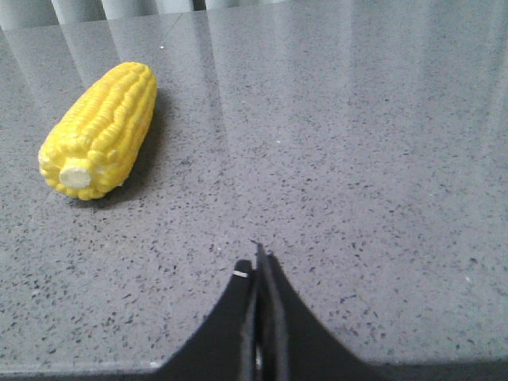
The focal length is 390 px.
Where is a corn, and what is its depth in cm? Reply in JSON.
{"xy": [89, 151], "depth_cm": 21.4}
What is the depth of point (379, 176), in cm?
23.3
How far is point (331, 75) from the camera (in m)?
0.372
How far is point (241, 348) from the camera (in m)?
0.071
